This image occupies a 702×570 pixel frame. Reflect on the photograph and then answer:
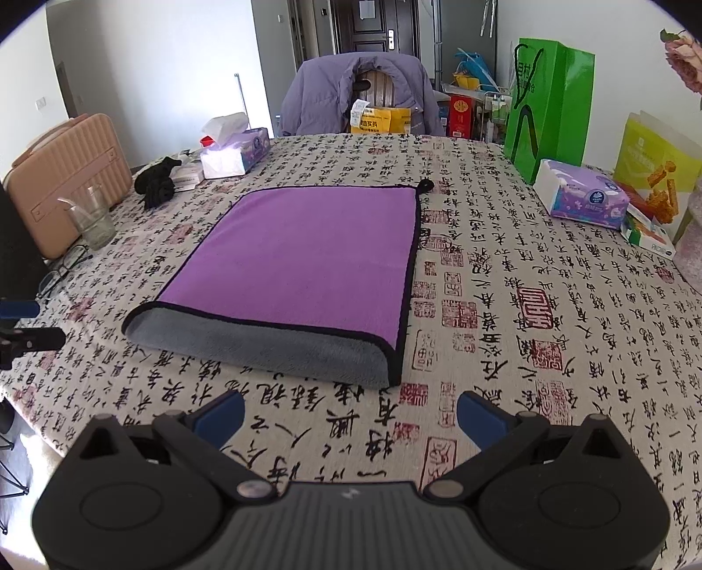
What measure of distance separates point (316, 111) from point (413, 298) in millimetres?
979

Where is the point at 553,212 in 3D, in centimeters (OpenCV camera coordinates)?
(29.5, -15.1, 39.7)

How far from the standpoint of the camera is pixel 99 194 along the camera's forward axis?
426 mm

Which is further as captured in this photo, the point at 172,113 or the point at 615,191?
the point at 172,113

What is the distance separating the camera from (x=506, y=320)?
0.952ft

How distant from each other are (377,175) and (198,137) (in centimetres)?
315.7

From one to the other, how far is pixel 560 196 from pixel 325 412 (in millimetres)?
420

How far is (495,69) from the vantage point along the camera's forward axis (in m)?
2.066

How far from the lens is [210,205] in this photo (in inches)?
19.84

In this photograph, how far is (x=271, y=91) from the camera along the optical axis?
2405mm

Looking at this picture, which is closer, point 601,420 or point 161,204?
point 601,420

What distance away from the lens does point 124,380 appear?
0.905ft

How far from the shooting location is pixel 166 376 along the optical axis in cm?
27.5

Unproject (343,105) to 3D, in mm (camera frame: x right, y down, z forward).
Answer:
(-30, -708, 935)

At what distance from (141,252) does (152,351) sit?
23.0cm

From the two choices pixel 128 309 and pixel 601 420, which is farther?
pixel 128 309

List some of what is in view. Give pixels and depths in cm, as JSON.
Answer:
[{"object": "towel", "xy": [307, 263], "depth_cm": 36.1}]

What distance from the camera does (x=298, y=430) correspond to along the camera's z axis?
0.237 meters
